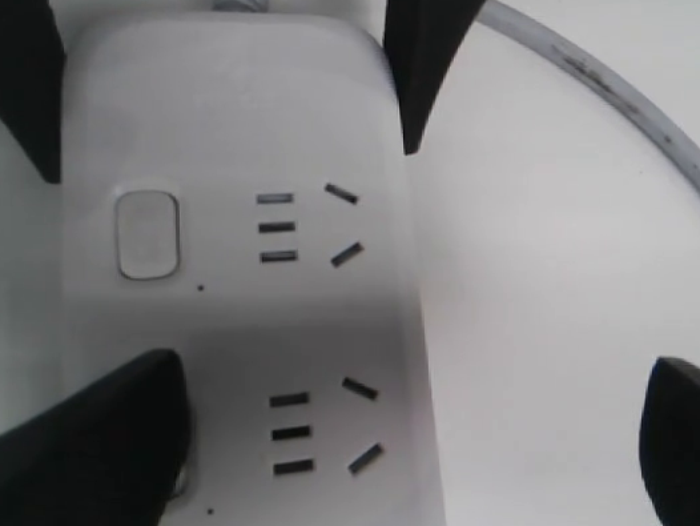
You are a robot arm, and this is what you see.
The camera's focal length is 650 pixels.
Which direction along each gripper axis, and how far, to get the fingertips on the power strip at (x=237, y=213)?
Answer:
left: 3.3 cm, up: 3.7 cm and forward: 1.8 cm
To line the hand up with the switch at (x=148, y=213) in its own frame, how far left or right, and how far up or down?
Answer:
left: 4.8 cm and up: 3.8 cm
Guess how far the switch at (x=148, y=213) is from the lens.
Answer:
12.0 cm
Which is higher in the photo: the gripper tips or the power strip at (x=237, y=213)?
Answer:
the power strip at (x=237, y=213)
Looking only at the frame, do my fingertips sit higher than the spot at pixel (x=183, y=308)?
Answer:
no
